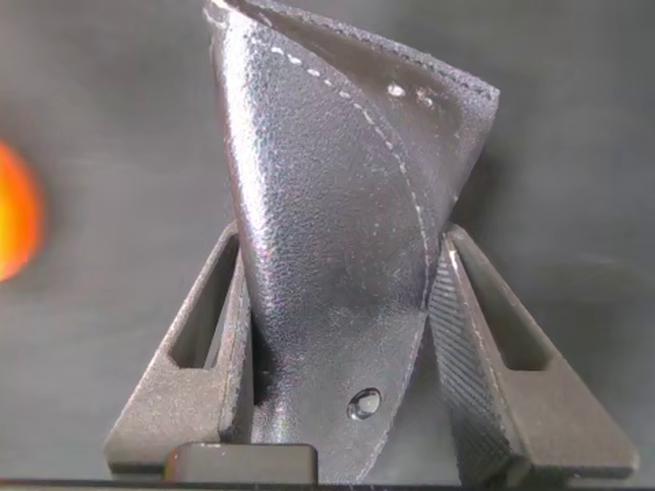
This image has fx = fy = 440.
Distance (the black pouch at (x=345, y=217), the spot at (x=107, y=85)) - 5.8 in
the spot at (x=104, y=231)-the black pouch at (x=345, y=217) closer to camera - the black pouch at (x=345, y=217)
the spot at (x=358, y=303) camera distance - 4.0 in
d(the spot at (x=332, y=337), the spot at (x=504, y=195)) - 3.9 in
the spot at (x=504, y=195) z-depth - 6.7 in
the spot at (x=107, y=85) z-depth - 7.2 in
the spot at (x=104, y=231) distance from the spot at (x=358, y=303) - 6.2 in
